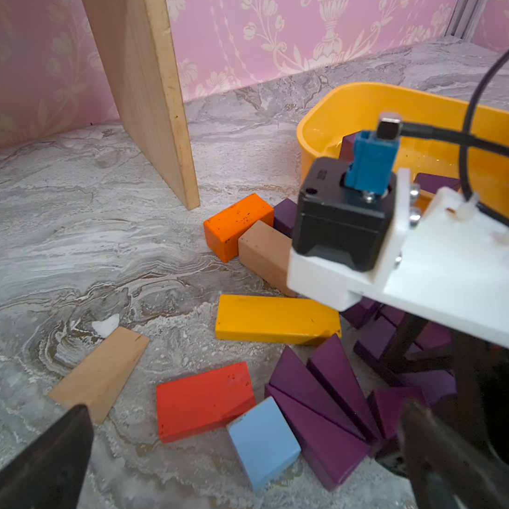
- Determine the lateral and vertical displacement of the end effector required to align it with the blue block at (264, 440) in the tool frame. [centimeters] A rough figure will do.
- right by 1 cm, down by 8 cm
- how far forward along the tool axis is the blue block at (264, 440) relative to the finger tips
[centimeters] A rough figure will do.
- 4 cm
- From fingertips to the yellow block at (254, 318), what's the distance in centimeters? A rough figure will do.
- 14 cm
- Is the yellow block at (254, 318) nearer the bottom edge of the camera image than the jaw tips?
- no
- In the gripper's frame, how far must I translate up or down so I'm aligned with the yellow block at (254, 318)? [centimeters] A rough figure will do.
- down by 6 cm
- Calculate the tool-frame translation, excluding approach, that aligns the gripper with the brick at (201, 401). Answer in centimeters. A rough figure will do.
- left by 3 cm, down by 8 cm
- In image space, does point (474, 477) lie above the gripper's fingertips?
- no
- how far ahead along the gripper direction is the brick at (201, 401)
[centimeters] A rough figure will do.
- 7 cm
